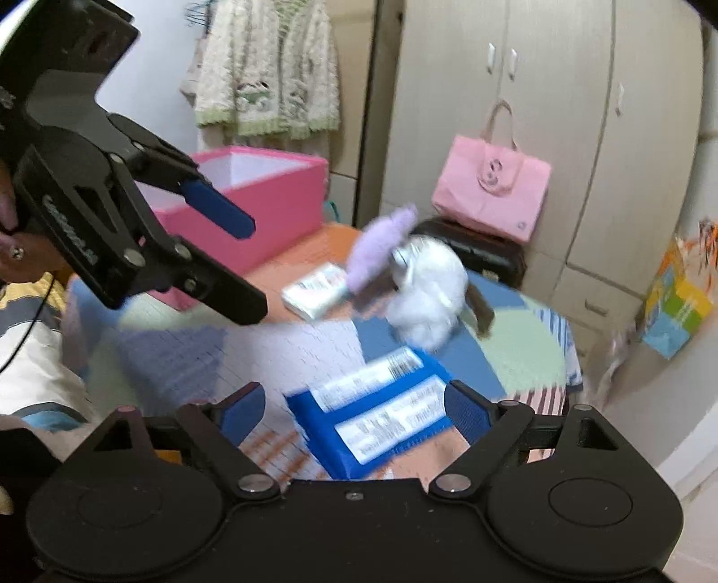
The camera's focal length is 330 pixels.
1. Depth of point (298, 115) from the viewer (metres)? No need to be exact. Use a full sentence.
Along the camera's viewing axis, point (298, 115) is 1.06 m out.
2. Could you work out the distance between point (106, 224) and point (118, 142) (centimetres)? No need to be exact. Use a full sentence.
The vector from point (106, 224) to point (118, 142) has a length of 8 cm.
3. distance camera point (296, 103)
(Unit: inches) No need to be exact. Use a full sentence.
In camera coordinates, point (296, 103) has a depth of 41 in.
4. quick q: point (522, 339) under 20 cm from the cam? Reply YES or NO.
NO.
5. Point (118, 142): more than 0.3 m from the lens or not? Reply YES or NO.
NO.
